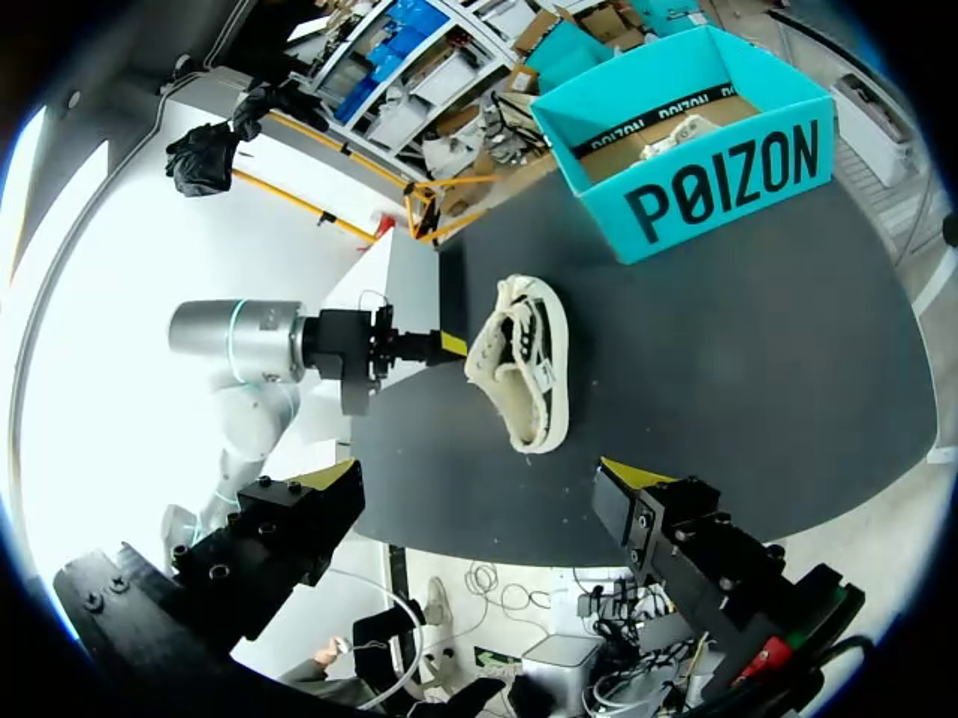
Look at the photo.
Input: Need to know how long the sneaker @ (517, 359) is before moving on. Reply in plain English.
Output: Probably 0.25 m.
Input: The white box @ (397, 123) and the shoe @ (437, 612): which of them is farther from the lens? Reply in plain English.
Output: The white box is more distant.
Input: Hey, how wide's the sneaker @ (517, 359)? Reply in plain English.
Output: About 0.14 m, judging by the image.
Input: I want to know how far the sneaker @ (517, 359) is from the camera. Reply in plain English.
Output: 0.38 m from the camera.
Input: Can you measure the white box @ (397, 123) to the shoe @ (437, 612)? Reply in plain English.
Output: They're about 3.05 m apart.
